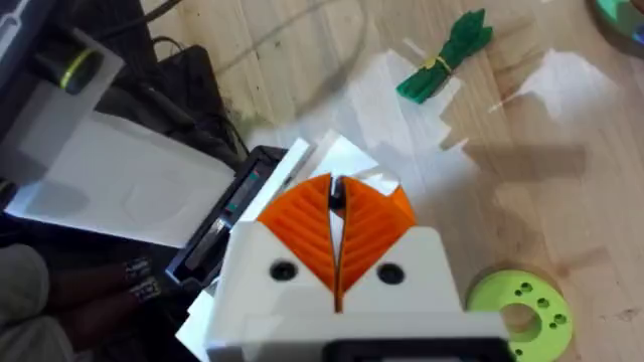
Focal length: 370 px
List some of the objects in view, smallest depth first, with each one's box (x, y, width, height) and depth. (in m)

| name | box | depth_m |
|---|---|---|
| black electronic device | [166, 146, 120, 143] | 0.221 |
| lime green round disc | [467, 270, 107, 92] | 0.333 |
| green bundle | [396, 9, 97, 95] | 0.342 |

